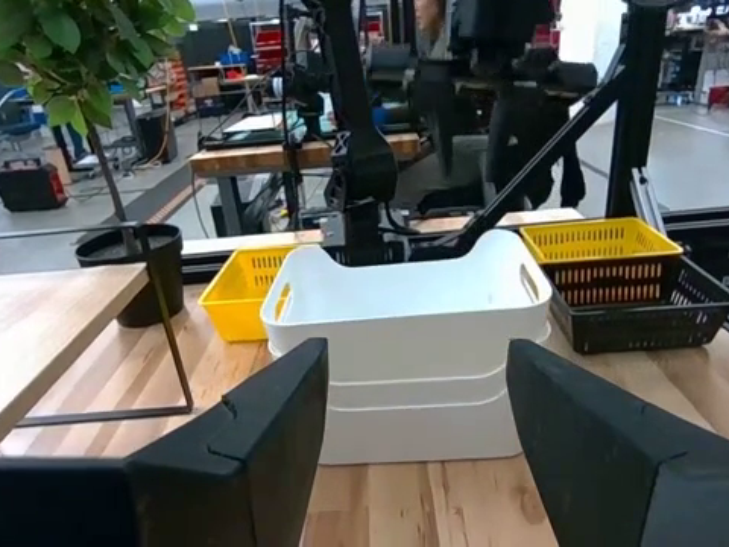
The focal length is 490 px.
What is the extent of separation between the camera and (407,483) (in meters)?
0.352

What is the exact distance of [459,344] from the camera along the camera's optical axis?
1.038 ft

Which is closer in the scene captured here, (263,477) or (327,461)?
(263,477)

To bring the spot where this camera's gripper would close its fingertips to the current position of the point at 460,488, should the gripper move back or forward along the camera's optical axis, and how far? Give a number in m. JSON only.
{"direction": "forward", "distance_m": 0.235}

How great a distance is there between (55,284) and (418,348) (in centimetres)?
27.5

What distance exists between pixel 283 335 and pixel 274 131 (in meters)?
1.705

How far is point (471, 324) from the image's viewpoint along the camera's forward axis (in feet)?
1.015

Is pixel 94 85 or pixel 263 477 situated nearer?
pixel 263 477

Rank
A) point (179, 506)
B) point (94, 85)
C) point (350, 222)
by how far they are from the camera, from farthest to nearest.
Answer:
point (350, 222), point (94, 85), point (179, 506)

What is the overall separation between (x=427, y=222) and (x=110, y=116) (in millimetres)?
451

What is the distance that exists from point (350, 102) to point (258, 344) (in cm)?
30.6

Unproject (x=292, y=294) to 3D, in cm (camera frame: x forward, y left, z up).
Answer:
(41.7, 6.0, -1.7)

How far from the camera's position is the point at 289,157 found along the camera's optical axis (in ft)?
5.542

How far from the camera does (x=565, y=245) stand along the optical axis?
0.618 metres

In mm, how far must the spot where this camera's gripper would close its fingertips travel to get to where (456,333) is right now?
210

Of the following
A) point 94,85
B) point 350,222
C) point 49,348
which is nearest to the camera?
point 49,348

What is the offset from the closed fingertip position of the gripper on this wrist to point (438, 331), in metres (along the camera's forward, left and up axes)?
(0.205, -0.033, -0.017)

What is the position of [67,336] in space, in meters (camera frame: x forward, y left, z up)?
(0.300, 0.179, -0.038)

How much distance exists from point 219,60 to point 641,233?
4.416 meters

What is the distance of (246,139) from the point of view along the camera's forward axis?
1852 millimetres

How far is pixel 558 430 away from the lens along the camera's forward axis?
82mm

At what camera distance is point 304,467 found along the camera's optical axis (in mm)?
84

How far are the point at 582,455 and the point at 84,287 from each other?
37.7 cm

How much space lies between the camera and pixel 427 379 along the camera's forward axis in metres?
0.330

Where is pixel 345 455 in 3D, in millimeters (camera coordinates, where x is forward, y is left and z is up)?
(369, 14, -137)

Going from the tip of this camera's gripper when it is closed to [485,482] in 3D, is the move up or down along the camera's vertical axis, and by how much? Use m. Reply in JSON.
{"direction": "down", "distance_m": 0.129}
